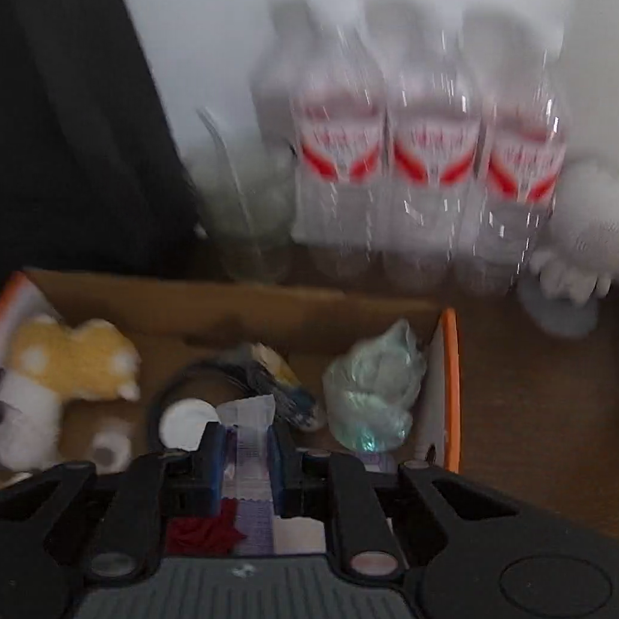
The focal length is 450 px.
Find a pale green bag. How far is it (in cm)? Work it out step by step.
Position in the image: (375, 386)
Opposite edges: (327, 424), (426, 368)
Apparent size = sqrt((426 - 327)^2 + (424 - 368)^2) = 114 px
True size ≈ 7.0 cm
Distance = focal length * true size / apparent size = 450 * 7.0 / 114 = 27.6 cm
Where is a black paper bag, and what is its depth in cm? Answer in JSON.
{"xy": [15, 123], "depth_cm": 23.4}
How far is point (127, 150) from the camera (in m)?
0.30
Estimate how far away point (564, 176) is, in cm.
25.4
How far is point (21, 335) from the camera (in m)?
0.31
